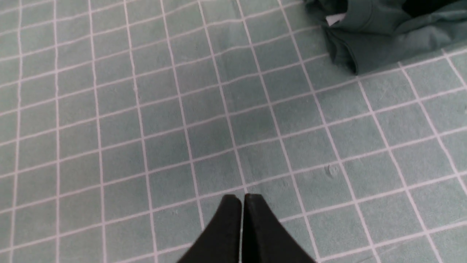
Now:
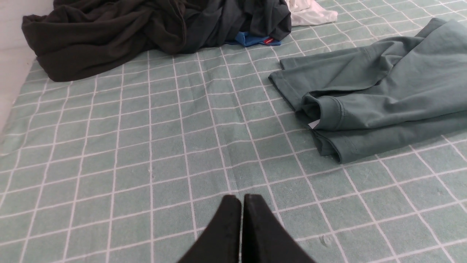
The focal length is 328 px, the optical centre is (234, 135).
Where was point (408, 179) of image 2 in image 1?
[432, 94]
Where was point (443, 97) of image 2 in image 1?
out of view
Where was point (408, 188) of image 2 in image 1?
[431, 106]
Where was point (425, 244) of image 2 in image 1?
[440, 173]
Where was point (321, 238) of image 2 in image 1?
[326, 168]
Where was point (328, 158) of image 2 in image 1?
[342, 67]
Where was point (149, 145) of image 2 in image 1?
[130, 54]
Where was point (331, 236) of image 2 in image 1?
[338, 166]
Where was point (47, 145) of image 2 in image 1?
[13, 58]
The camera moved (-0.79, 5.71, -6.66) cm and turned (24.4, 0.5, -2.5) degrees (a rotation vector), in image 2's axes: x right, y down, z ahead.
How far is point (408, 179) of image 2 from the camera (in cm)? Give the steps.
In image 1: (432, 94)
Lens distortion: small
With the camera's turn undone = (432, 94) rotated by (-24.4, -0.5, 2.5) degrees = (435, 246)
Disparity in y = 246 - 179 = 67 px
Pixels from centre = 246 - 135 = 111 px
Depth = (focal length * move down - pixels from centre * move ahead) / disparity = (328 * 5.71 - 111 * (-6.66)) / 67 = (1872.88 - (-739.26)) / 67 = 2612.14 / 67 = 39.0 cm
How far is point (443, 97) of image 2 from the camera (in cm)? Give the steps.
In image 1: out of view, so can't triangulate
Depth by eye ≈ 41.6 cm
